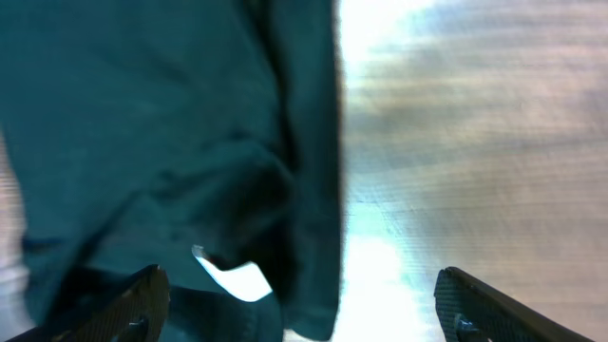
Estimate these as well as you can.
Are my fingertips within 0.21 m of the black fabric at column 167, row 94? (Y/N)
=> Y.
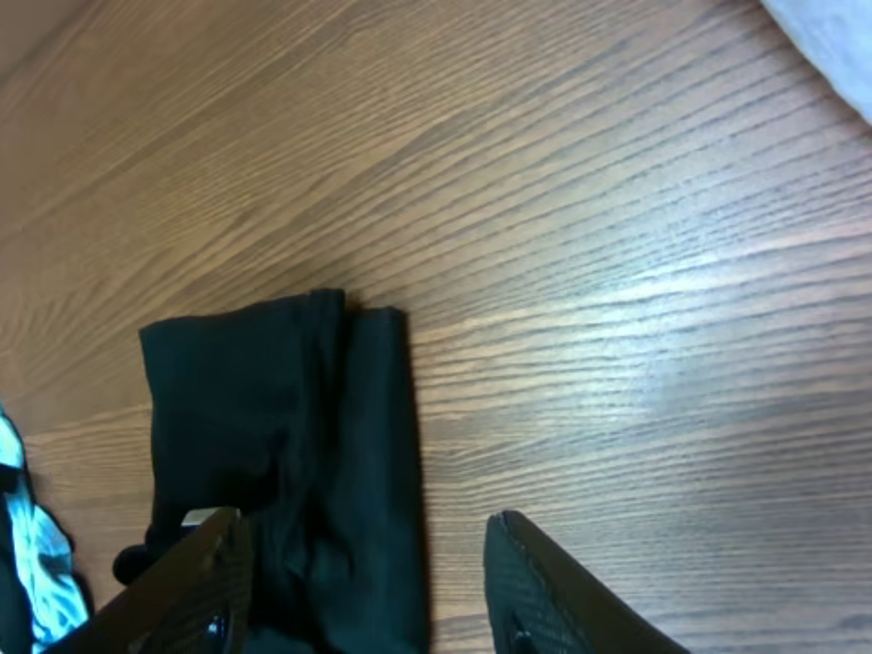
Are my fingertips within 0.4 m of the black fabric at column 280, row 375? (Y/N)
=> Y.
